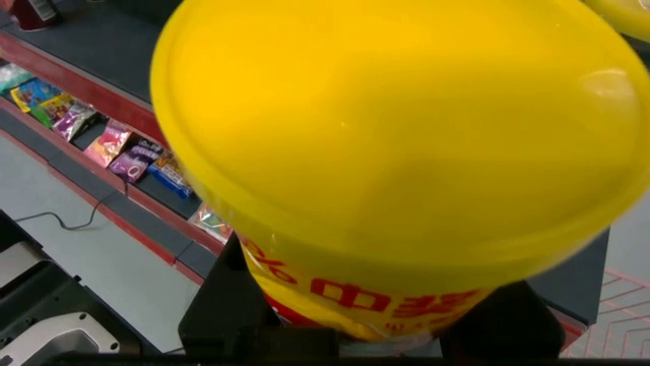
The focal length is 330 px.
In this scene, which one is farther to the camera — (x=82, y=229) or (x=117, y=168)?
(x=82, y=229)

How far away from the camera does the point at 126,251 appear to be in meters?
1.288

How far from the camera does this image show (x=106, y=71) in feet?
1.505

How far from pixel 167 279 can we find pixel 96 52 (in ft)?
3.073

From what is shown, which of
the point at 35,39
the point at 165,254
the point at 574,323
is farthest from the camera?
the point at 165,254

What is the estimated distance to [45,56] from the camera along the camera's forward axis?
1.623 feet

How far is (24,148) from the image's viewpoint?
1533mm

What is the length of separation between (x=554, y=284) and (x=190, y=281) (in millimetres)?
1187

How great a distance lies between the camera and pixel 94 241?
1329 mm

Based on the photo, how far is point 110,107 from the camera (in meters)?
0.438

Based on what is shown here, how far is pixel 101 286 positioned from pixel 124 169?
0.618 meters

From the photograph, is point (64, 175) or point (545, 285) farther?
point (64, 175)

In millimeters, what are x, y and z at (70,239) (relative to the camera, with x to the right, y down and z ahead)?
(-1032, 228, 1347)

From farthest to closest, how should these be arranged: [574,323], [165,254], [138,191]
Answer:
[165,254]
[138,191]
[574,323]

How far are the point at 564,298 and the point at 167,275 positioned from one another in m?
1.262

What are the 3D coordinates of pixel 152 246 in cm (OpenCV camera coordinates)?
(-63.9, 23.6, 123.8)

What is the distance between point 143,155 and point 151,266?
53.7cm

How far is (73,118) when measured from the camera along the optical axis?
0.972 metres

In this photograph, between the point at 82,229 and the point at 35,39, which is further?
the point at 82,229

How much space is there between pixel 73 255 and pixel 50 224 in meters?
0.215

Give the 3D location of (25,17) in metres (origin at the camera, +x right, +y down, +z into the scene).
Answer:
(-0.471, -0.262, 0.525)

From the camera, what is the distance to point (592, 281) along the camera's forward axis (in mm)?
250

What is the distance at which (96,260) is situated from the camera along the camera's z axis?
1284mm
